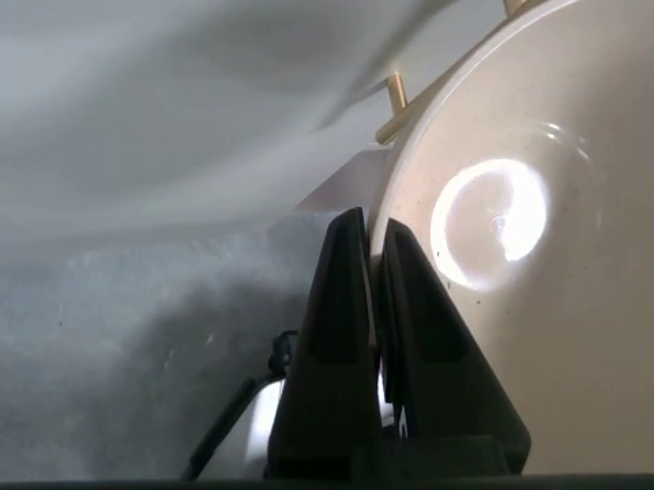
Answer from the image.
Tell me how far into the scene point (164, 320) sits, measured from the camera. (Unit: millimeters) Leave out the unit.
735
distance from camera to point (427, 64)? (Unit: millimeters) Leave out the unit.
233
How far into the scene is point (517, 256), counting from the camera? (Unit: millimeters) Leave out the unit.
173
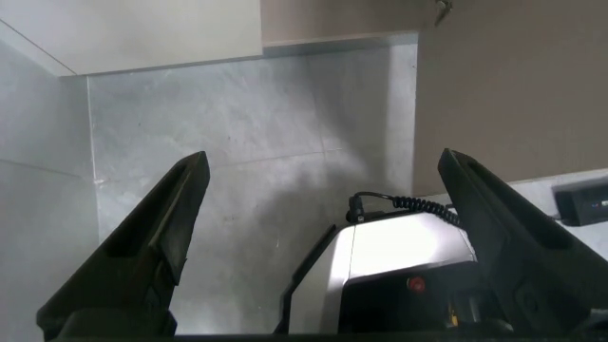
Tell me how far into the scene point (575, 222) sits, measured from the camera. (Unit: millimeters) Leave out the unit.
798
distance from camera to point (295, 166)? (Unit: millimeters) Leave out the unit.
789
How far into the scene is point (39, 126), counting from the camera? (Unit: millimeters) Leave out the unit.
589
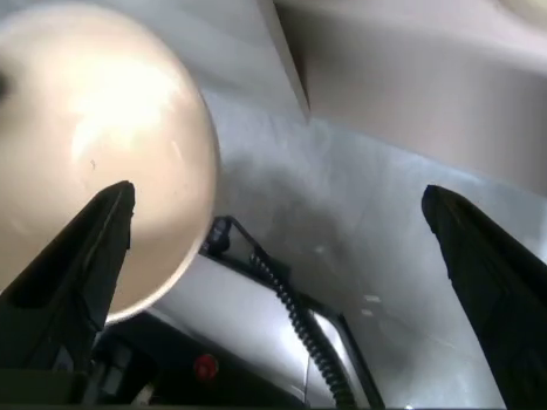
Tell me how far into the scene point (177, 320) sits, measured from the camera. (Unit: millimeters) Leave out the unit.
479
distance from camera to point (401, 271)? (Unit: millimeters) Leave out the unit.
642
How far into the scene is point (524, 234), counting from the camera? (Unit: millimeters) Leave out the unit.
609
